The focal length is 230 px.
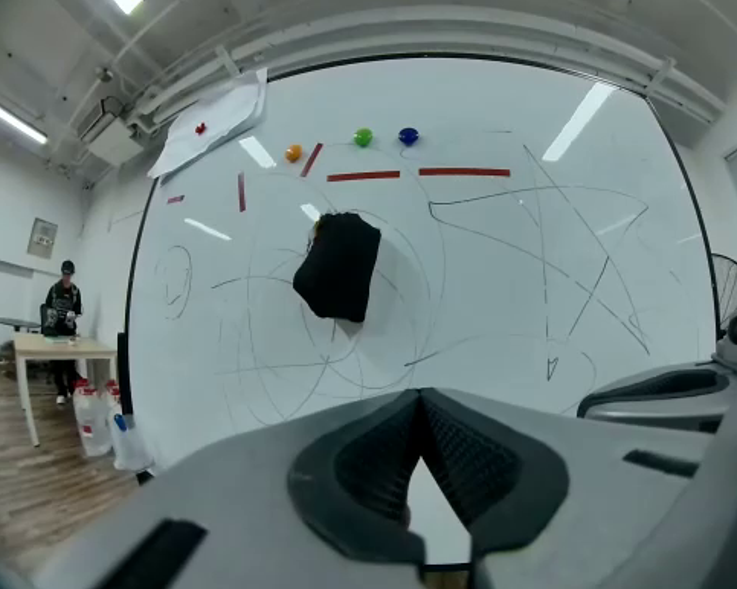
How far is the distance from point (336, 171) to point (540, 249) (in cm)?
30.6

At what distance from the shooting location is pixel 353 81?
0.34 metres

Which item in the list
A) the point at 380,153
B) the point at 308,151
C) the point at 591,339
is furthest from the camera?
the point at 308,151

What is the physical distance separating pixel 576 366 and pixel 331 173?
1.406ft

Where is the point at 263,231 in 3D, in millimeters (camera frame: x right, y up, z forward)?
(-159, 91, 331)

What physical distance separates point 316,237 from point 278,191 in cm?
14.5

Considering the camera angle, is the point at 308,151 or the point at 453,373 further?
the point at 308,151

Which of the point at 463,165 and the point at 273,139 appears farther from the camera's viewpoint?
the point at 273,139

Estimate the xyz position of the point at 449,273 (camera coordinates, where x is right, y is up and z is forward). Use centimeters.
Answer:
(9.6, 2.4, 26.2)

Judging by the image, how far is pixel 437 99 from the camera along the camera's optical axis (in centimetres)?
29.5

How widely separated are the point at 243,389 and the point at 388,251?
28.1 centimetres

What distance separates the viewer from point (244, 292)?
32.6cm

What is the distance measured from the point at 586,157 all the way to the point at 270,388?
1.932 ft

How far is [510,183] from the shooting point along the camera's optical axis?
25.4cm

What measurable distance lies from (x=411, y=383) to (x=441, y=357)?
47 mm

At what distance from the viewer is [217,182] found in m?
0.37

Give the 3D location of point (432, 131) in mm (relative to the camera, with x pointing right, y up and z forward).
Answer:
(89, 246, 289)

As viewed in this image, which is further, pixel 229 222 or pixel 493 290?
pixel 229 222

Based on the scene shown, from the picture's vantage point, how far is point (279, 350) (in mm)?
302

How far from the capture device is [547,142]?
0.805ft

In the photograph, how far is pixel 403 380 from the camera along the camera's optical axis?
0.26 m

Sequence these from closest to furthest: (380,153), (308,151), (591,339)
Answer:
1. (591,339)
2. (380,153)
3. (308,151)

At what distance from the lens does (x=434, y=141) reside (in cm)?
28.7
